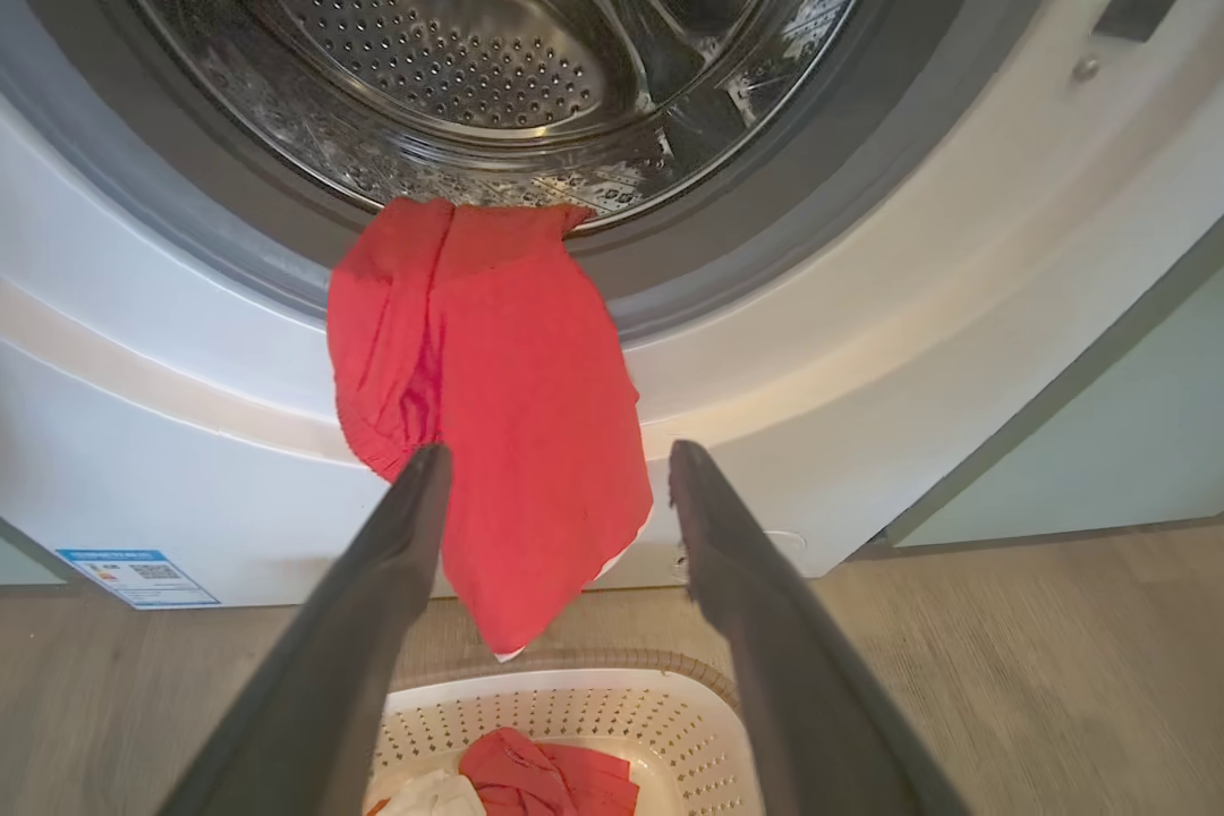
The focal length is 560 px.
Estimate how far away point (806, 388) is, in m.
0.296
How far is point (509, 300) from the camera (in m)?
0.244
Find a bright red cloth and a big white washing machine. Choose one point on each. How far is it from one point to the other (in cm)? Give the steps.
Bright red cloth: pixel (502, 430), depth ≈ 25.7 cm
Big white washing machine: pixel (934, 339), depth ≈ 26.4 cm
Gap in the image plane ≈ 21.0 cm
Depth gap = 26.4 - 25.7 = 0.7 cm
Total distance = √(gap in the image plane² + depth gap²) = √(21.0² + 0.7²) = 21.0 cm
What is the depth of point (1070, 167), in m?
0.211
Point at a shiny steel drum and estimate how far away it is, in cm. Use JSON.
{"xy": [469, 68], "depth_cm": 50.0}
